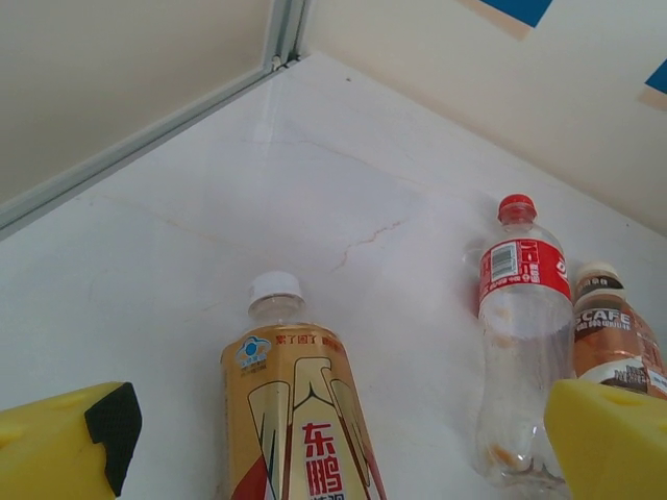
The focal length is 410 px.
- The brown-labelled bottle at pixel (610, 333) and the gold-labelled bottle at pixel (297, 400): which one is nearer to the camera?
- The gold-labelled bottle.
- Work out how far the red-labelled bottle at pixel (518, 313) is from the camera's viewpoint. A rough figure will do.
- Roughly 26 centimeters.
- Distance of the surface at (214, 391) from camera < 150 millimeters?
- No.
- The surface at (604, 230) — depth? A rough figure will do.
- Roughly 45 centimeters.
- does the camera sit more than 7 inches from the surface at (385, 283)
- Yes.
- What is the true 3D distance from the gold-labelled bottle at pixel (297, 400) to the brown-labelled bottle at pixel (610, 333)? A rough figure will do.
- Roughly 23 centimeters.
